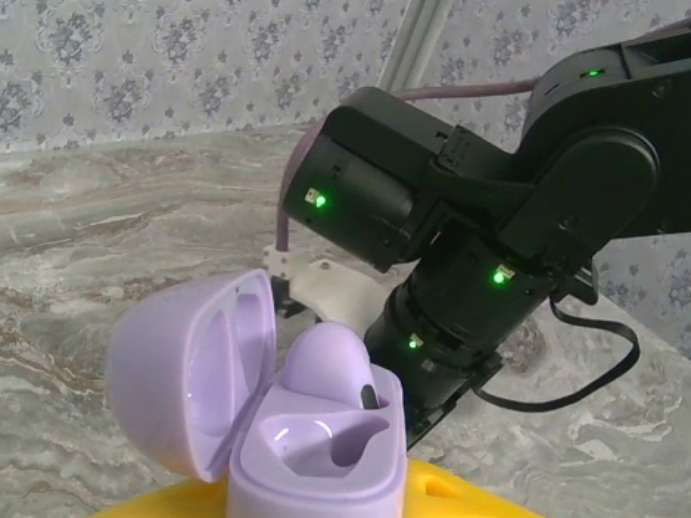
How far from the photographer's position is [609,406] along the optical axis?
1.713 ft

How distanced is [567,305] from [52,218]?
51.6cm

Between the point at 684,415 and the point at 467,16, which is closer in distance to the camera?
the point at 684,415

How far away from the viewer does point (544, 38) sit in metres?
0.743

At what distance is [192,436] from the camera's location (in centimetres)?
6.1

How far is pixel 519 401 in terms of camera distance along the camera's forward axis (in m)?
0.487

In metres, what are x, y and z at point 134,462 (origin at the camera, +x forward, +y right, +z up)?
(0.330, -0.125, -0.121)

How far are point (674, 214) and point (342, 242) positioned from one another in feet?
0.428

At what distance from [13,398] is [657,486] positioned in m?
0.476

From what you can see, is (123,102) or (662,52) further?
(123,102)

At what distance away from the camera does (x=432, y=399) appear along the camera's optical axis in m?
0.299

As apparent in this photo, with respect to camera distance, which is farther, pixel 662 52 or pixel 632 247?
pixel 632 247

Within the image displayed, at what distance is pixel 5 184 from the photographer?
48.4cm

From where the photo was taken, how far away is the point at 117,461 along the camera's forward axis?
0.327m

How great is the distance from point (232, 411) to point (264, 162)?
0.612 metres

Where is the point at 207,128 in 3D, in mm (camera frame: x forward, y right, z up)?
(705, -170, 160)

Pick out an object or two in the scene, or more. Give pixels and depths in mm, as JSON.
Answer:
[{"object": "lavender charging case", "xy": [314, 493], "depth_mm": 56}]

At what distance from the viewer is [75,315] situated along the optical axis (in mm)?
401
